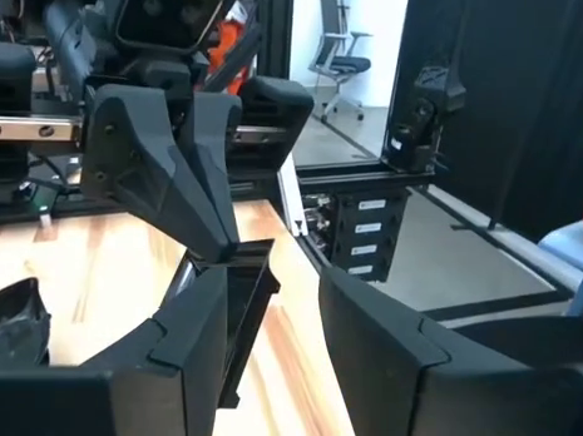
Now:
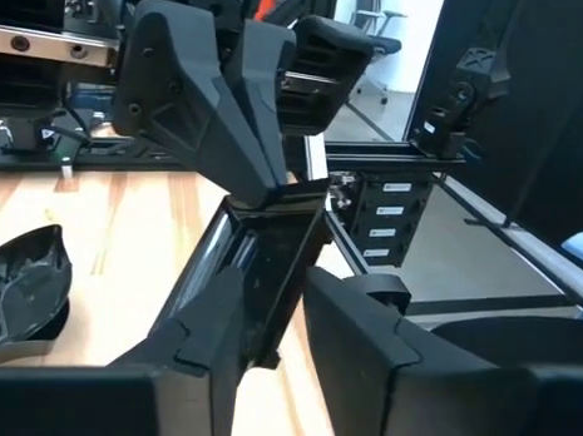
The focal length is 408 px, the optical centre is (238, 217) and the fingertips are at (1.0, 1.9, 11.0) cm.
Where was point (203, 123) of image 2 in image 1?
[162, 189]
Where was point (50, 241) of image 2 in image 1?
[27, 295]
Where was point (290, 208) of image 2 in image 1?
[243, 261]
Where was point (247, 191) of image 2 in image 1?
[204, 248]
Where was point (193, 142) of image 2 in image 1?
[155, 204]
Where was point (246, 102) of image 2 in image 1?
[199, 166]
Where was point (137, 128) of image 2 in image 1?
[104, 191]
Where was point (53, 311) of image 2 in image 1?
[34, 363]
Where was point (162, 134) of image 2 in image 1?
[127, 196]
